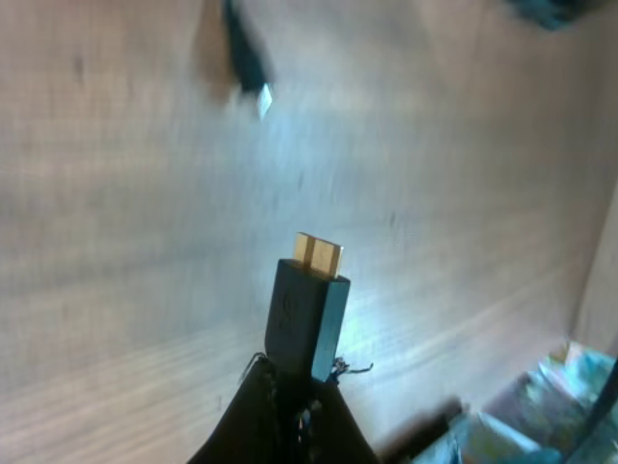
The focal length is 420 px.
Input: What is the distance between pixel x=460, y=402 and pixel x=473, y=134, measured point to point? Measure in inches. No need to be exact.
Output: The direct distance between pixel x=460, y=402 and pixel x=473, y=134 works out to 13 in.
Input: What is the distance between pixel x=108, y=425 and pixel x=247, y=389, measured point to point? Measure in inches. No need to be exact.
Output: The direct distance between pixel x=108, y=425 and pixel x=247, y=389 works out to 8 in.
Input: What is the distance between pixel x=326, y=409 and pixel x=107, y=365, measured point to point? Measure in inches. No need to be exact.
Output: The direct distance between pixel x=326, y=409 and pixel x=107, y=365 works out to 7 in.
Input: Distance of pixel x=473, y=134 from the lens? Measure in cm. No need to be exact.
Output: The depth of pixel x=473, y=134 is 38 cm.
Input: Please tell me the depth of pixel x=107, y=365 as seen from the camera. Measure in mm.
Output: Pixel x=107, y=365 has a depth from the camera of 215 mm.
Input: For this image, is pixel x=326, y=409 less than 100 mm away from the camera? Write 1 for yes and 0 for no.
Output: 1
